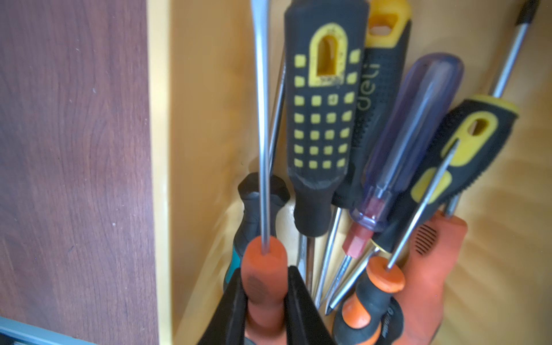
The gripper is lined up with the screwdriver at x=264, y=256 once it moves 0.002m left and 0.027m up.
